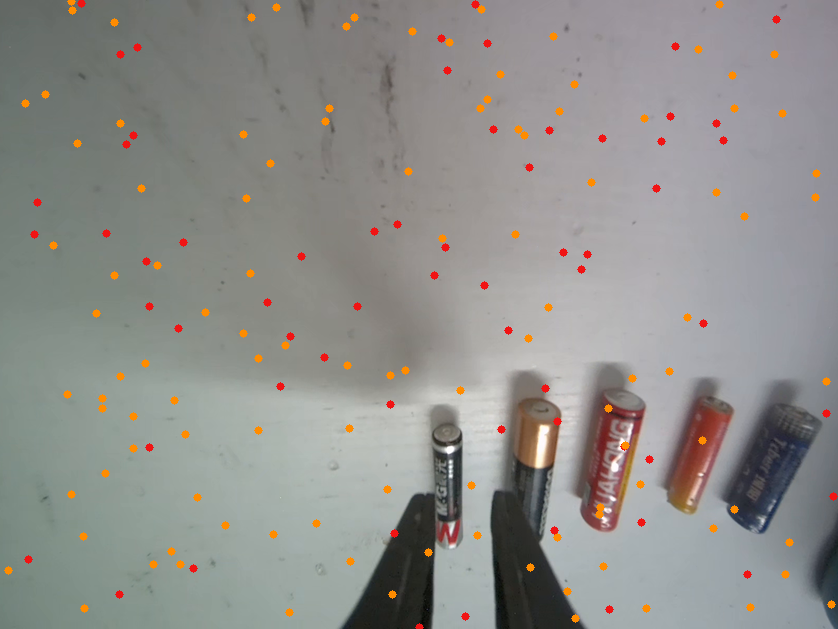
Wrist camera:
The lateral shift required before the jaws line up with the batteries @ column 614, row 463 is 4.9 cm to the right.
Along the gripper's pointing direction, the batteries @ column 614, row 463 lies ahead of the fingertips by 2.1 cm.
